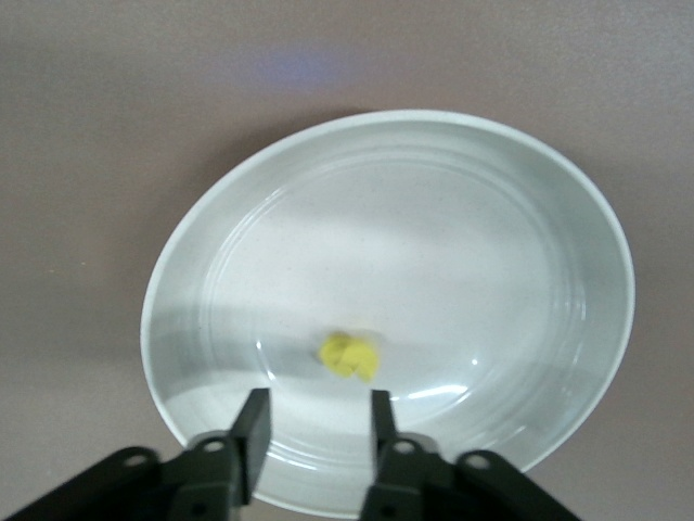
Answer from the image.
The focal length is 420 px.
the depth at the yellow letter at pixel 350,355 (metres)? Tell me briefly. Roughly 0.185 metres from the viewpoint.
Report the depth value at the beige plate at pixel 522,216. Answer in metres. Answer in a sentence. The depth is 0.165 metres.
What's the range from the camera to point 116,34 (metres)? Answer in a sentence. It's about 0.137 metres away.
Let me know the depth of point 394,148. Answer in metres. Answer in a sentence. It's 0.147 metres away.
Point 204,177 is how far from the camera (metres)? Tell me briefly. About 0.159 metres.
